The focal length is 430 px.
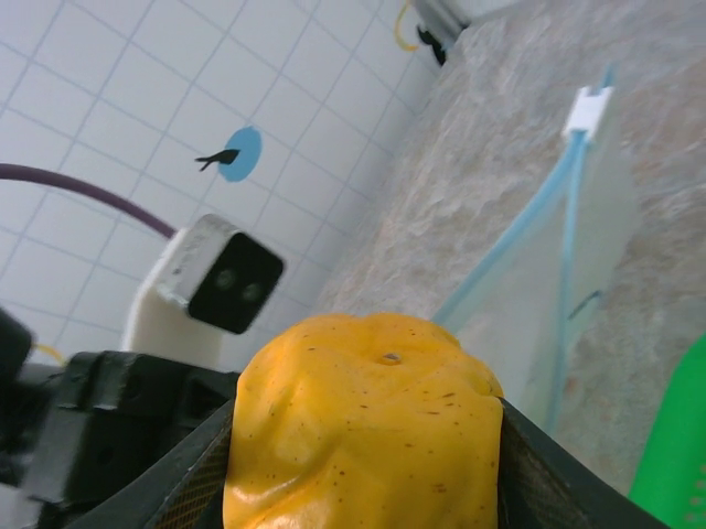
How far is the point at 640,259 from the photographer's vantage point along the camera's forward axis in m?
0.323

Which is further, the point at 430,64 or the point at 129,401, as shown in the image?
the point at 430,64

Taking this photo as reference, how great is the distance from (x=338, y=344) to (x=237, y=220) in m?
0.577

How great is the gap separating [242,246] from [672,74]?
40.2 cm

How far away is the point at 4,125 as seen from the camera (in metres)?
0.485

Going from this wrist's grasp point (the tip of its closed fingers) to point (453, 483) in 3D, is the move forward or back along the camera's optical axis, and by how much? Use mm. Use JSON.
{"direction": "back", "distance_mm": 24}

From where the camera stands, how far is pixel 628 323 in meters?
0.310

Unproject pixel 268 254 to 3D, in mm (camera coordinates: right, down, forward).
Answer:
(-40, -5, 194)

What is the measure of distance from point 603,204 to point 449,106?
13.99 inches

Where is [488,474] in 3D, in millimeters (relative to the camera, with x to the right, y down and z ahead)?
(23, 37, 76)

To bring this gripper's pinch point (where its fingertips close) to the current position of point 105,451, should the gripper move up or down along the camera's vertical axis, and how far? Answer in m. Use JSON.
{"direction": "down", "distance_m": 0.027}

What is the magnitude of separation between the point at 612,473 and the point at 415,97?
62.8 cm

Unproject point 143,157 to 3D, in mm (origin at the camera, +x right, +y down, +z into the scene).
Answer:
(-279, -141, 560)

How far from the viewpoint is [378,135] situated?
0.718 meters

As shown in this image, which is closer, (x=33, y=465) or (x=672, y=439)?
(x=33, y=465)

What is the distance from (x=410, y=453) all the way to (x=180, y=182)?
593 millimetres

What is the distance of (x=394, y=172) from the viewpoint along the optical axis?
2.142ft

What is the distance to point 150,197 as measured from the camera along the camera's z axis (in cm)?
57.5

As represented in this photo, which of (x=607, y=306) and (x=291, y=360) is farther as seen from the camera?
(x=607, y=306)

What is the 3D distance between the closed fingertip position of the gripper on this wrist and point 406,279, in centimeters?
43.2

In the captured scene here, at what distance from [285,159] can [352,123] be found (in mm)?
127

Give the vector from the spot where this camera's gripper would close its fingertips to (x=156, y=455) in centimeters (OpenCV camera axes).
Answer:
(-7.4, 3.3, 5.8)

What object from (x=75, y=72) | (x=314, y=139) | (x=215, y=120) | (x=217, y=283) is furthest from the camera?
(x=314, y=139)

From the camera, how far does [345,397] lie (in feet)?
0.252

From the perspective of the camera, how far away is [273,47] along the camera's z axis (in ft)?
1.989

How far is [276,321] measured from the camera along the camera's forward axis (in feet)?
2.315

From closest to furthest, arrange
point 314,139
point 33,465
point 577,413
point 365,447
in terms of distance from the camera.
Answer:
point 365,447, point 33,465, point 577,413, point 314,139
